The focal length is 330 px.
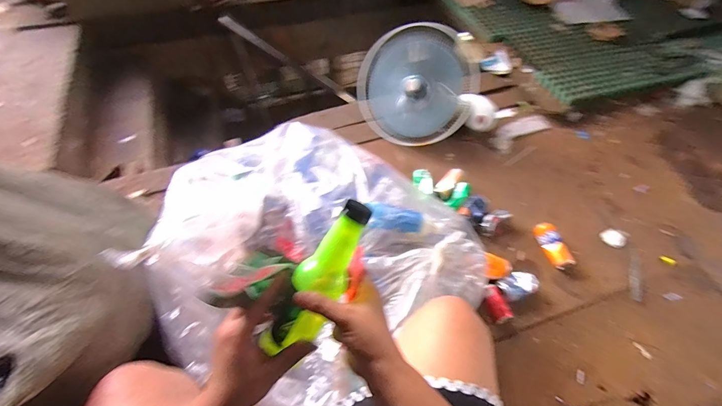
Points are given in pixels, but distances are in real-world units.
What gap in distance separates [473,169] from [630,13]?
55.11 inches

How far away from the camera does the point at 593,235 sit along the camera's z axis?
111.4 centimetres

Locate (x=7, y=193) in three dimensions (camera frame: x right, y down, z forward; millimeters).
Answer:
(-670, -18, 645)

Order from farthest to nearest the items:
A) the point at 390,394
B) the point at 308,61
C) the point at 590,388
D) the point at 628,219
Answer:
the point at 308,61 > the point at 628,219 > the point at 590,388 > the point at 390,394

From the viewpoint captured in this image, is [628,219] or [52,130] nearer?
[628,219]

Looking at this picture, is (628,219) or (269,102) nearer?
(628,219)

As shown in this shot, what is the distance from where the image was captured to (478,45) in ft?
5.29

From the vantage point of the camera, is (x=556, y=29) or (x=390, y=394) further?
(x=556, y=29)

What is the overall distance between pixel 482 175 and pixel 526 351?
0.62 m

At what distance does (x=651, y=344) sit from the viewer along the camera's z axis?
0.93 metres

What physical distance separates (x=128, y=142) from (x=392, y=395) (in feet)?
5.85

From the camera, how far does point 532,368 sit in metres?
0.90

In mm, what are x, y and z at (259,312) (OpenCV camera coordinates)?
(-103, 112, 340)

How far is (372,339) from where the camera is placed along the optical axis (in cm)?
31.4

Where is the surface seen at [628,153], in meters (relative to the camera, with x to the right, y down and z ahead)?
(1.101, -0.204, 1.317)

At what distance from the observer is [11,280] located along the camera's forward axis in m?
0.51

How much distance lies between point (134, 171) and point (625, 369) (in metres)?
1.78

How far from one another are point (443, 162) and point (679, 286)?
0.85 meters

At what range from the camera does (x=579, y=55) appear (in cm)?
153.7

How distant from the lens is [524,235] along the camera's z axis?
111.3cm

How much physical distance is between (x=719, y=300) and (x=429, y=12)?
88.71 inches

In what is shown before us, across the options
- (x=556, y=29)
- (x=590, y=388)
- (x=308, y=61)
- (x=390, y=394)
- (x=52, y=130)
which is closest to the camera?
(x=390, y=394)

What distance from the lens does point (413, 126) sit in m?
1.31
